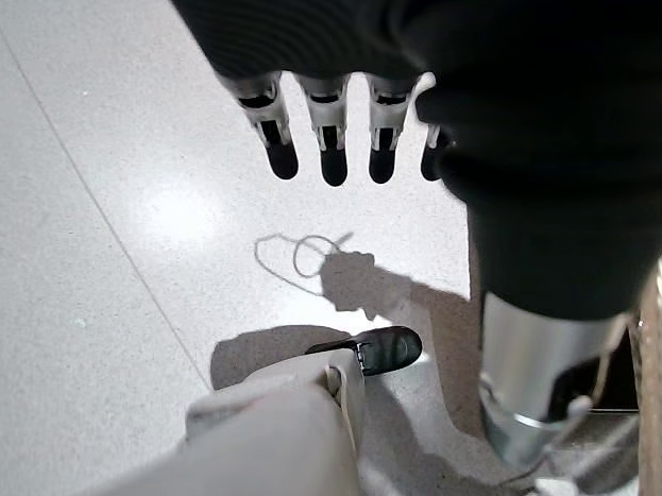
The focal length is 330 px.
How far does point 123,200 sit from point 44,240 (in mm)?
143

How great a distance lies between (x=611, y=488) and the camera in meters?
0.489

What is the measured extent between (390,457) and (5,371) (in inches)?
24.26

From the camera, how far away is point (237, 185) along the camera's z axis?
1.968ft

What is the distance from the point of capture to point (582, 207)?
5.9 centimetres

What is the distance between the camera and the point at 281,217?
58.7cm

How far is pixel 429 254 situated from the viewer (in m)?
0.568

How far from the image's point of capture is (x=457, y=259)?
1.850ft

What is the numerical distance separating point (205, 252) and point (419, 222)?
37.0cm

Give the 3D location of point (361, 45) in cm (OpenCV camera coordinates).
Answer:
(0.7, -4.5, 7.6)

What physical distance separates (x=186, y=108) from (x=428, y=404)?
26.25 inches

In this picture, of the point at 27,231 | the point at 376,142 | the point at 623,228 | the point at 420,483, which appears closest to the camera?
the point at 623,228

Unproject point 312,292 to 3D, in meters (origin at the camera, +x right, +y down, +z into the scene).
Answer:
(-0.030, 0.076, 0.557)

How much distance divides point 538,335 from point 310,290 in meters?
0.487

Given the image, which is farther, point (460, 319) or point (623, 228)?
point (460, 319)

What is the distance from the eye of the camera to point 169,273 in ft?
1.840

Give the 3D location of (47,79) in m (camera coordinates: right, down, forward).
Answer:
(-0.527, -0.313, 0.650)

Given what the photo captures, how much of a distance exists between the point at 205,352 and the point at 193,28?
0.526 metres

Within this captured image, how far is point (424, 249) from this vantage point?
570 mm

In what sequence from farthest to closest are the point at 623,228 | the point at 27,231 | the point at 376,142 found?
the point at 27,231 > the point at 376,142 > the point at 623,228

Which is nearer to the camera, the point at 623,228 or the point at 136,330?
the point at 623,228

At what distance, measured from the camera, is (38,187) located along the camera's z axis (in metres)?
0.597
